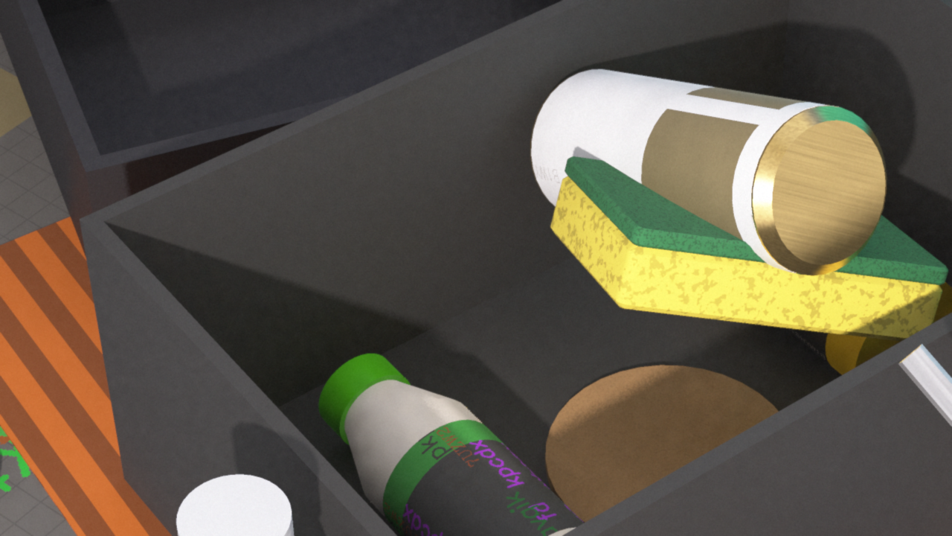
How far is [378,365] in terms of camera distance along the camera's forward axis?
0.813 meters

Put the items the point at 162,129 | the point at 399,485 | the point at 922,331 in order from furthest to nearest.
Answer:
the point at 162,129, the point at 399,485, the point at 922,331

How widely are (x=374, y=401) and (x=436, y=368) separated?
68 mm

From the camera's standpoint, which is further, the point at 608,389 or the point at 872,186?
the point at 608,389

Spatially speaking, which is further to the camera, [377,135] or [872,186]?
[377,135]

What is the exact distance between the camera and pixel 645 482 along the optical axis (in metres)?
0.815

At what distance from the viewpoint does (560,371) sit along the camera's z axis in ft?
2.823

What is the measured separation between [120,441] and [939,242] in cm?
30.9

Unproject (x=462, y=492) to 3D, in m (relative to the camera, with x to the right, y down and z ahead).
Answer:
(-0.004, 0.071, 0.760)

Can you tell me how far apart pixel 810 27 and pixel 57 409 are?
312mm

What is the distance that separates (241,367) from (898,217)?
25.7cm

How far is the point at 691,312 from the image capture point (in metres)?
0.741

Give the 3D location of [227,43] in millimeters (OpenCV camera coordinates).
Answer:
(-105, -95, 1008)

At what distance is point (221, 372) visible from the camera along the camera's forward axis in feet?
2.287

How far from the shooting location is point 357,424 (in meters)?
0.798

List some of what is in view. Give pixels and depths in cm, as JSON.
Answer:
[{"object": "sponge", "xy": [726, 270], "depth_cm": 73.9}, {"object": "can", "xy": [725, 161], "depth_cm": 73.8}]

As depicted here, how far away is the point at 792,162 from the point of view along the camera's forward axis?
72.6cm

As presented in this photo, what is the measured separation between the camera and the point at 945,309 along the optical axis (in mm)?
841
